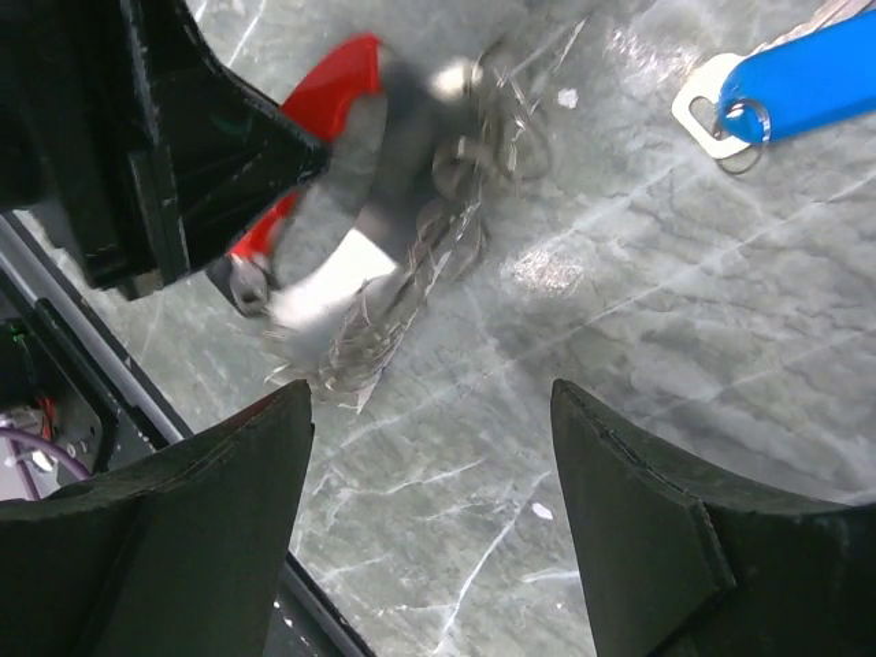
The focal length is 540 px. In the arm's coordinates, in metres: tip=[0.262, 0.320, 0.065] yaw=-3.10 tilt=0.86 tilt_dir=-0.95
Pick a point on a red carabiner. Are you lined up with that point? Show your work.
Red carabiner: pixel (345, 75)
Where the gripper would land if it went straight down: (514, 354)
Gap right in the picture ≈ -0.069 m
Gap up in the picture ≈ 0.102 m
Picture right, in the arm's axes = (cos(yaw), sin(yaw)) = (cos(-3.10), sin(-3.10)) = (-0.999, -0.042)
Picture up, in the arm's axes = (-sin(yaw), cos(yaw)) = (0.042, -0.999)
Move = gap right × picture right + gap up × picture up = -0.069 × (-0.999, -0.042) + 0.102 × (0.042, -0.999) = (0.073, -0.099) m
New position = tip + move = (0.262, 0.320) + (0.073, -0.099) = (0.335, 0.221) m
Distance to move = √(0.073² + (-0.099)²) = 0.123 m
Lined up (within 0.02 m)? 0.123 ≥ 0.02, so no
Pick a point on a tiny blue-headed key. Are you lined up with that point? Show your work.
Tiny blue-headed key: pixel (810, 82)
Where the gripper would land if it went straight down: (514, 354)
Gap right in the picture ≈ 0.081 m
Gap up in the picture ≈ 0.080 m
Picture right, in the arm's axes = (cos(yaw), sin(yaw)) = (cos(-3.10), sin(-3.10)) = (-0.999, -0.042)
Picture up, in the arm's axes = (-sin(yaw), cos(yaw)) = (0.042, -0.999)
Move = gap right × picture right + gap up × picture up = 0.081 × (-0.999, -0.042) + 0.080 × (0.042, -0.999) = (-0.078, -0.083) m
New position = tip + move = (0.262, 0.320) + (-0.078, -0.083) = (0.184, 0.237) m
Distance to move = √((-0.078)² + (-0.083)²) = 0.114 m
Lined up (within 0.02 m)? 0.114 ≥ 0.02, so no
